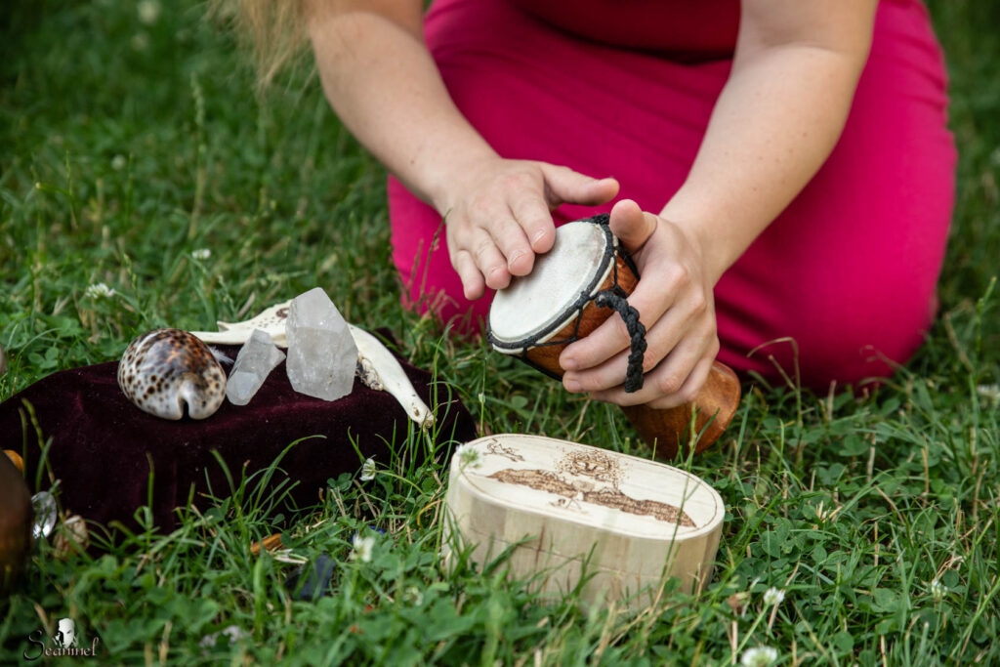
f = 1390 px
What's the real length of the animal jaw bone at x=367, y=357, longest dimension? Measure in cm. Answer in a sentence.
Judging from the image, the animal jaw bone at x=367, y=357 is about 18.6 cm long.
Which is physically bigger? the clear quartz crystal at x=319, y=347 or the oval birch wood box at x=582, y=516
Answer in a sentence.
By real-world size, the winner out of the clear quartz crystal at x=319, y=347 and the oval birch wood box at x=582, y=516 is the oval birch wood box.
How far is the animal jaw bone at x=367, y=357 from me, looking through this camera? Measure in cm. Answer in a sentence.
The distance from the camera to the animal jaw bone at x=367, y=357 comes out to 101.3 cm.
